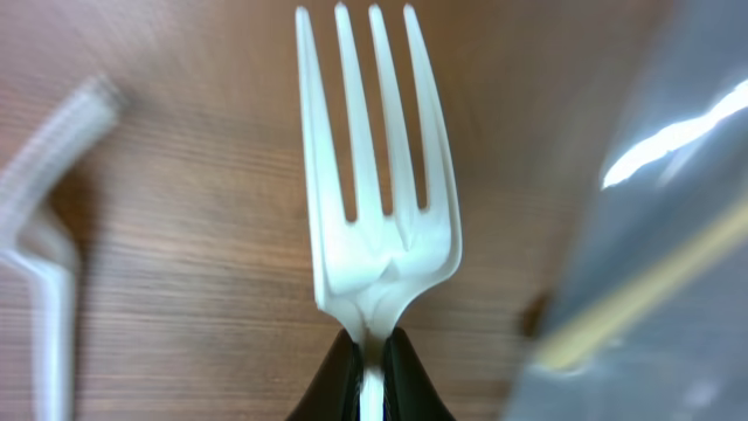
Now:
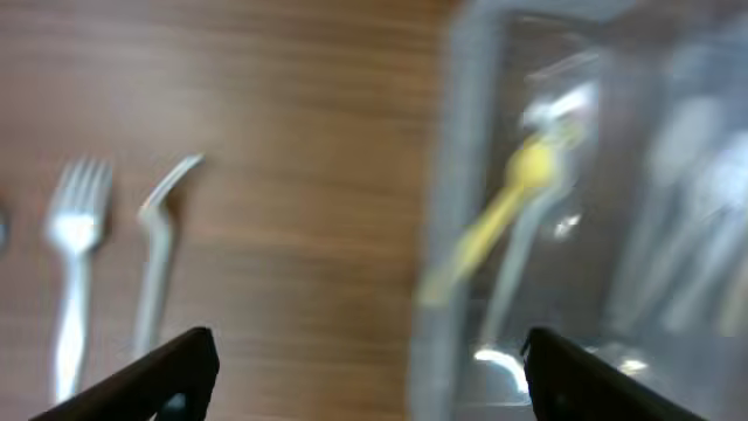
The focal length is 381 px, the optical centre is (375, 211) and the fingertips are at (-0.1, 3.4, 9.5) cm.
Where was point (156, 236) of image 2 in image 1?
[42, 277]
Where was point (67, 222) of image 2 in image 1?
out of view
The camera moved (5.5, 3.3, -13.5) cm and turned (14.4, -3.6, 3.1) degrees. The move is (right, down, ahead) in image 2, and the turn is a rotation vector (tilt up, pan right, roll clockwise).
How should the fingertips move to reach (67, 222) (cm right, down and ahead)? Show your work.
Match in image 1: out of view, so can't triangulate
Estimated depth ≈ 24.3 cm
Right of the camera ≈ -19.9 cm
Down from the camera ≈ 0.7 cm
From the fingertips = (right, down, depth) - fingertips = (-19.9, 0.7, 24.3) - (-0.1, 3.4, 9.5) = (-19.8, -2.7, 14.8) cm
Would the fingertips close on that exact spot? no
